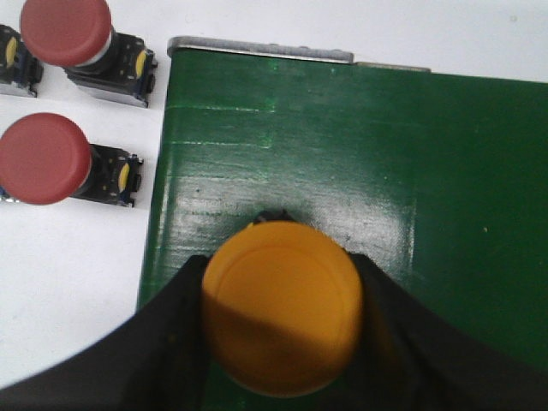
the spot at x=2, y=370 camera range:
23.3 centimeters
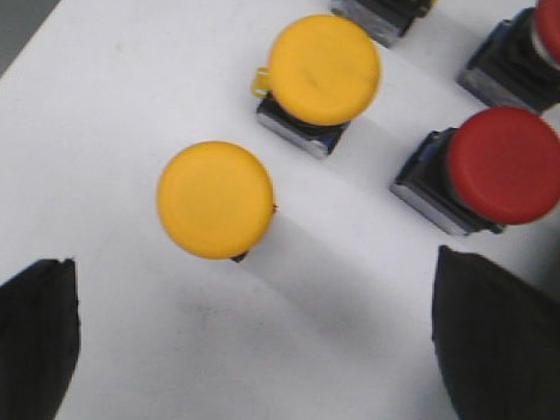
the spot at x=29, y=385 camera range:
9.0 centimeters
